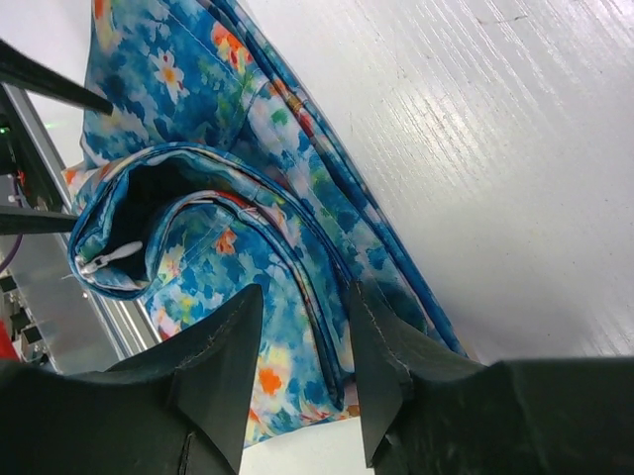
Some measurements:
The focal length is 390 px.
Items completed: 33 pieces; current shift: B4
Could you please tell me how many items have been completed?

33 pieces

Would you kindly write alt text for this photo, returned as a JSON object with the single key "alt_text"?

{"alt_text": "Dark gripper fingers near a blue floral fabric item lying on a white surface"}

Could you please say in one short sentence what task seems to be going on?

A robot seems to be handling or folding a piece of fabric on a white table.

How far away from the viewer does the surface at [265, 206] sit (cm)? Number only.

16.7

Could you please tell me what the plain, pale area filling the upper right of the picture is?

A white tabletop or similar flat surface

